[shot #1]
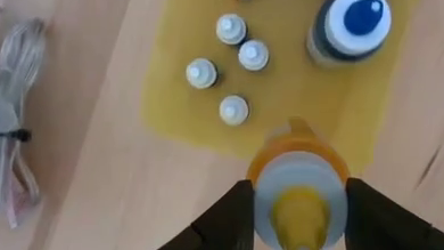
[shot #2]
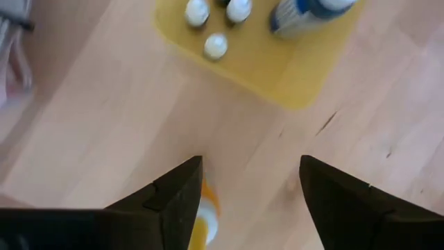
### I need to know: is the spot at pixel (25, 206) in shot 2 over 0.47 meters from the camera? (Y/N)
N

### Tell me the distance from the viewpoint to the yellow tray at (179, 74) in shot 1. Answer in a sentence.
The yellow tray at (179, 74) in shot 1 has a depth from the camera of 0.268 meters.

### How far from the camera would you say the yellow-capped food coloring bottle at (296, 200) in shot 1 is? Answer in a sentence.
Along the camera's viewing axis, the yellow-capped food coloring bottle at (296, 200) in shot 1 is 0.091 meters out.

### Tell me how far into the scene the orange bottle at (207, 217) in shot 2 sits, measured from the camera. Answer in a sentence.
Seen from the camera, the orange bottle at (207, 217) in shot 2 lies at a depth of 0.140 meters.

